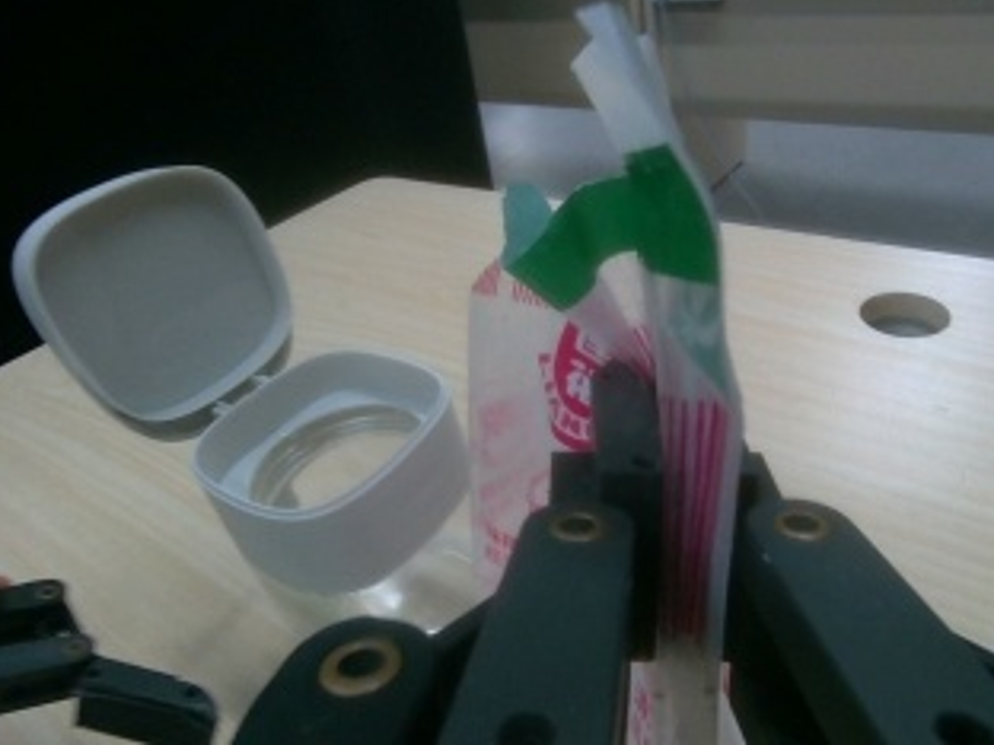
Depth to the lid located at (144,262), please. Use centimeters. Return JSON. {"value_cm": 21.5}
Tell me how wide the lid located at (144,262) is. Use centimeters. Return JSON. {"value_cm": 7.6}
